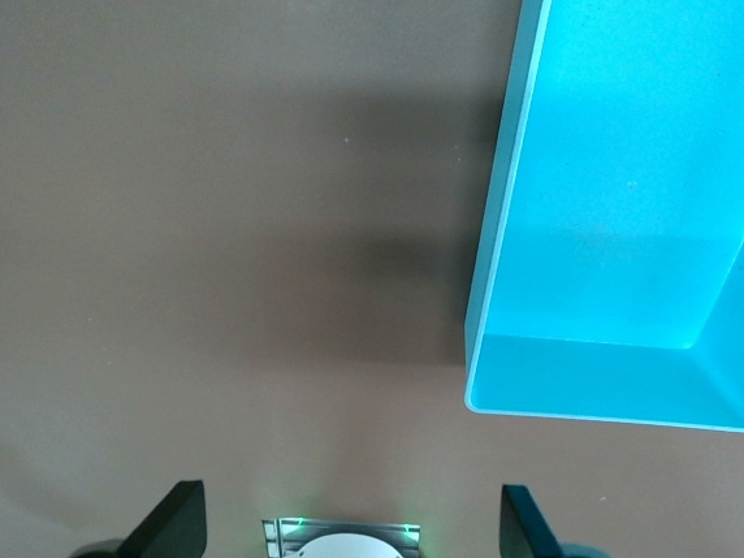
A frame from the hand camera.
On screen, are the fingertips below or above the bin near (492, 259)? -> below
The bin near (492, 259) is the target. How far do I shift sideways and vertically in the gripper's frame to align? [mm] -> 79 mm to the right and 76 mm up
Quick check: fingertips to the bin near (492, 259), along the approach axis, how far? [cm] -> 17.7 cm
